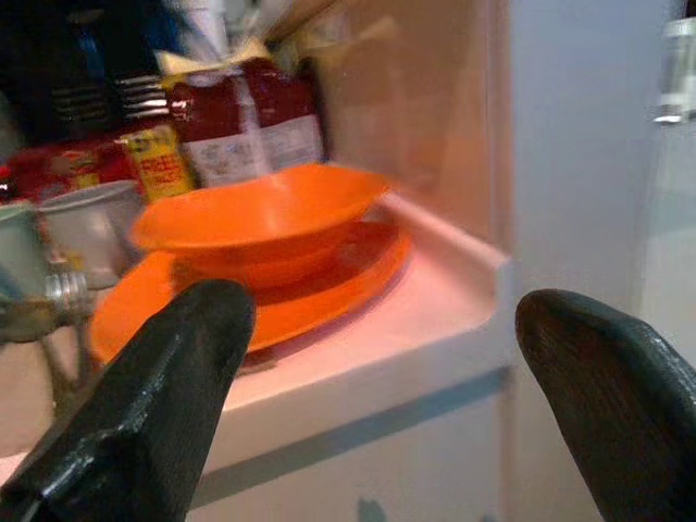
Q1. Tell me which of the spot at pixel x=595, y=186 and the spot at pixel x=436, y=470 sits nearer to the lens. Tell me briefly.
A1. Looks like the spot at pixel x=595, y=186.

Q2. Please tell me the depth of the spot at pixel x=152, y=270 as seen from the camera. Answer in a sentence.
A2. It's about 336 mm away.

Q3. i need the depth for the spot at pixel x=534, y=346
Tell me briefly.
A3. Somewhere near 95 mm.

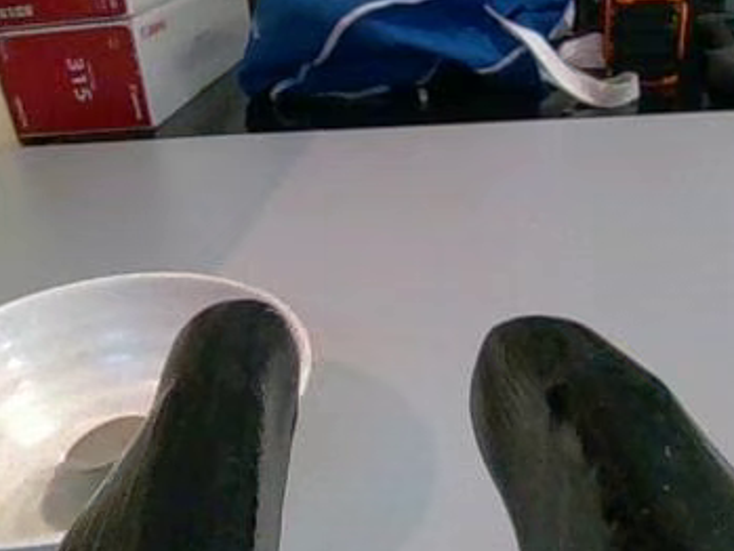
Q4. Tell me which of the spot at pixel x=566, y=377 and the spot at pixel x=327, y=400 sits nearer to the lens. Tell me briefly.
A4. Looks like the spot at pixel x=566, y=377.

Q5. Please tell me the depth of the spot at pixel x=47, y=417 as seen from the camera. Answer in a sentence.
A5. It's about 337 mm away.

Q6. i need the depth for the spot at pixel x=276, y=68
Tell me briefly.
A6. Somewhere near 840 mm.

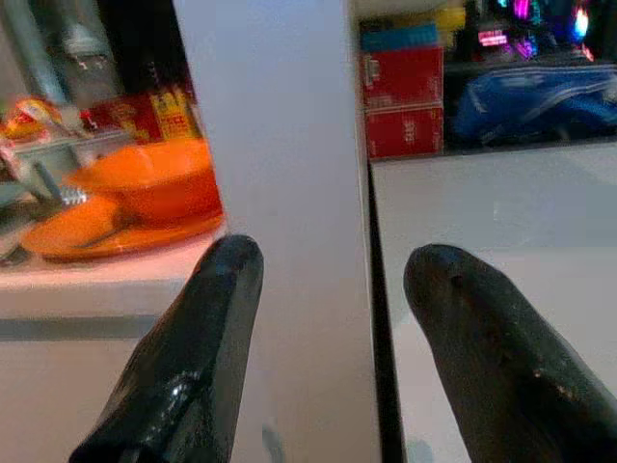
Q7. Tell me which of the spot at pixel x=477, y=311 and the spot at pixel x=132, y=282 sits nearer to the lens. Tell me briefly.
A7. Looks like the spot at pixel x=477, y=311.

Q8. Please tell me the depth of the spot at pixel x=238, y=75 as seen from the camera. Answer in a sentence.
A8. It's about 221 mm away.

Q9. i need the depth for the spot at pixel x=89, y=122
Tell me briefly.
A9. Somewhere near 644 mm.

